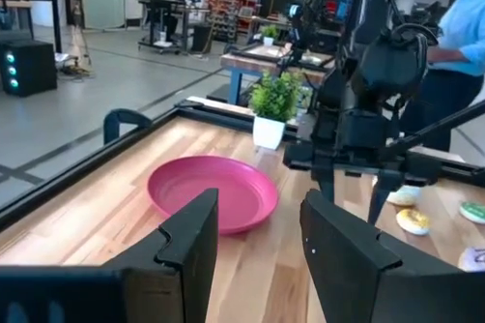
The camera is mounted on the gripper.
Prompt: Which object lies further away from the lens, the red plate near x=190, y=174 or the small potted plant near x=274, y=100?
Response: the small potted plant

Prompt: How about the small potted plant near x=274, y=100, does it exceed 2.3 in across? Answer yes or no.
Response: yes

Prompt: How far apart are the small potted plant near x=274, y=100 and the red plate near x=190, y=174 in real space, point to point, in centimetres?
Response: approximately 25.1 cm

